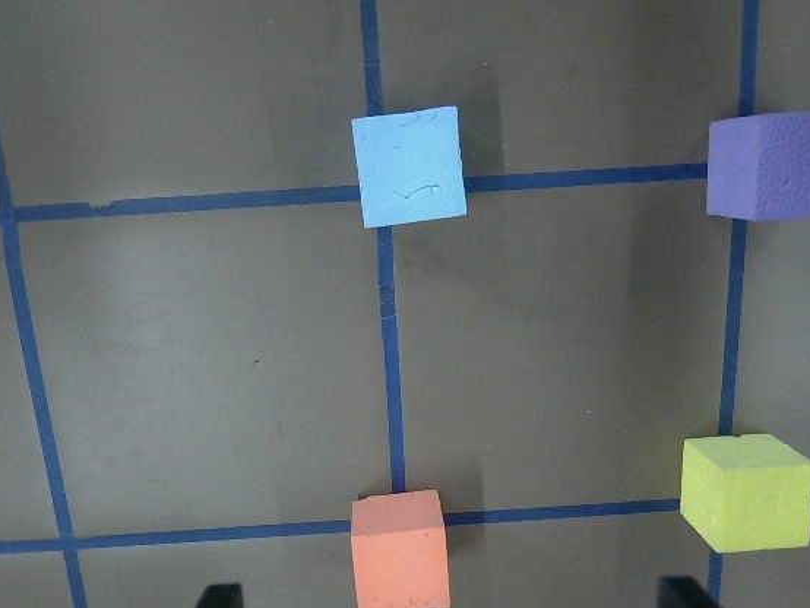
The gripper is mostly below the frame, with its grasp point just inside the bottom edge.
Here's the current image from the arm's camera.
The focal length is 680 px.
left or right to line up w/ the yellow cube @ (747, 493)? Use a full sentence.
Aligning the TCP with the yellow cube @ (747, 493) requires a shift to the right.

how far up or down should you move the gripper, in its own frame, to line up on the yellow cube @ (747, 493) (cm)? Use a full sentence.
The gripper's vertical error to the yellow cube @ (747, 493), expressed in its own frame, is 5.8 centimeters down.

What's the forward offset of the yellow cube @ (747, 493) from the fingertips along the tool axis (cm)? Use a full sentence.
In the pointing direction, the distance still to close between the jaws and the yellow cube @ (747, 493) is 26.7 centimeters.

